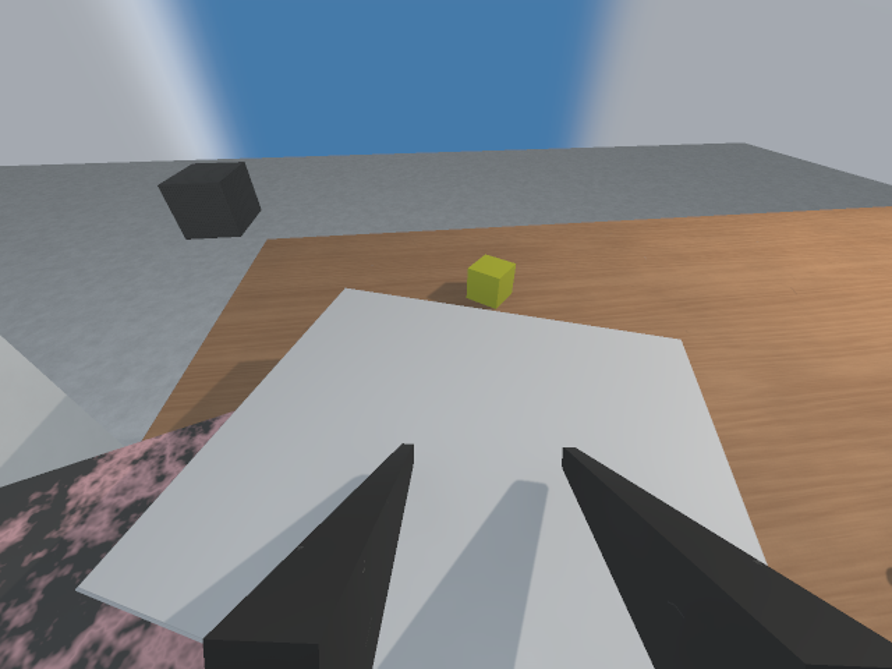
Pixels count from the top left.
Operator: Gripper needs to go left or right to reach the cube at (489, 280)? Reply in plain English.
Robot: It's right for the cube at (489, 280).
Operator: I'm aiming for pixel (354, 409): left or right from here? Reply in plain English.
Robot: Going by the photo, left.
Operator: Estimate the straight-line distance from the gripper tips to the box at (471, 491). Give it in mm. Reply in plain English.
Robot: The fingertips are 12 mm from the box at (471, 491).
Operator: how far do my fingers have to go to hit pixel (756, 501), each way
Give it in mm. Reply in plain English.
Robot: Go 127 mm right, 43 mm down and 48 mm forward.
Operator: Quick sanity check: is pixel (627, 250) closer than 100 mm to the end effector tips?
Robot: No.
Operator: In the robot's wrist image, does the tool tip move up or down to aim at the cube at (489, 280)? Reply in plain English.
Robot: The gripper should go up.
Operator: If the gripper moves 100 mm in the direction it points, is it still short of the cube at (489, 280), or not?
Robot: Yes.
